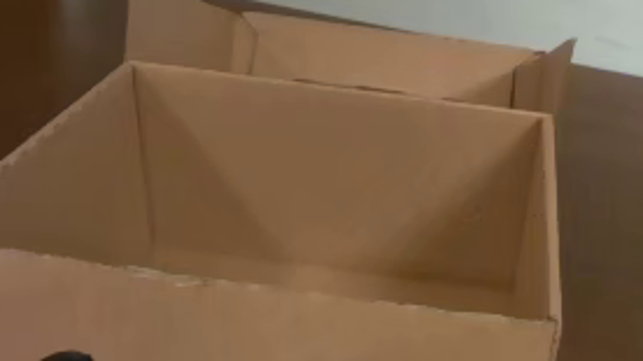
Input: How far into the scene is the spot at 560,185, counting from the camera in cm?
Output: 44.8 centimeters.
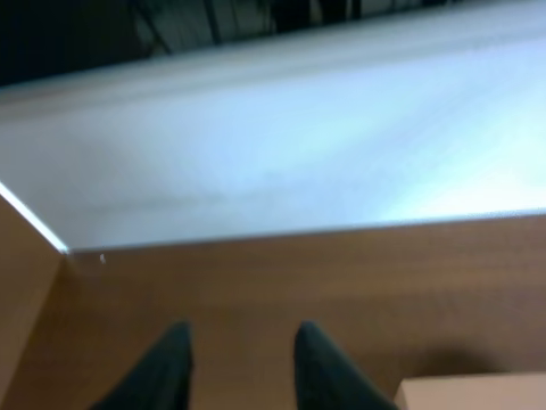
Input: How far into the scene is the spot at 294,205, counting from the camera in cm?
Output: 73.2 centimeters.
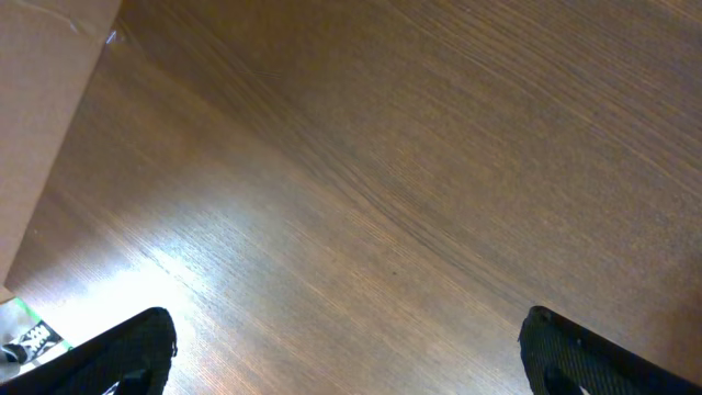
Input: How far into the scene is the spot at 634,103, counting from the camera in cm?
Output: 29.2 centimeters.
